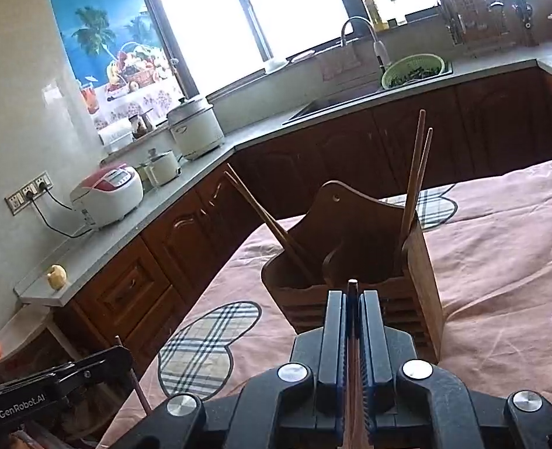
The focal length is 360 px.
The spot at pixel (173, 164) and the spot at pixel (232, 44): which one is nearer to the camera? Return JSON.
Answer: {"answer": "spot at pixel (173, 164)"}
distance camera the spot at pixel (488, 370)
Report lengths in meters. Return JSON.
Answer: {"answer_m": 0.27}
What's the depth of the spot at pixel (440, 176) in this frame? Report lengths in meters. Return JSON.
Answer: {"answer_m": 1.43}
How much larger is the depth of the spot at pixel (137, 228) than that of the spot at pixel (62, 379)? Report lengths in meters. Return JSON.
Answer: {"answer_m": 1.07}
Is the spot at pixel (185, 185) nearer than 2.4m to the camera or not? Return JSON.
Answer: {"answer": true}
